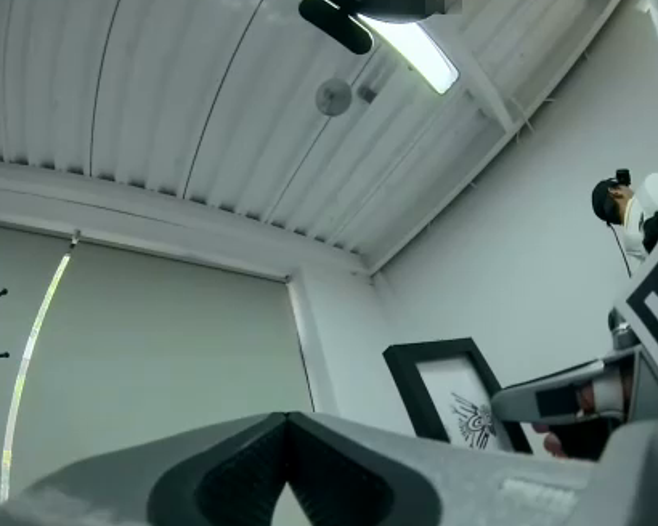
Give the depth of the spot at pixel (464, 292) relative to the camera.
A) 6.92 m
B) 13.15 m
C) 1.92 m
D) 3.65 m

C

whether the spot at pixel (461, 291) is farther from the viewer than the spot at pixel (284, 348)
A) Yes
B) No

A

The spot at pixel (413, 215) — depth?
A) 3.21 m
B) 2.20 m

B

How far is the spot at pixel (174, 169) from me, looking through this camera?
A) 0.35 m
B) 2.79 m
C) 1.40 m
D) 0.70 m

C

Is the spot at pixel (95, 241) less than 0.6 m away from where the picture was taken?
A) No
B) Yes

A

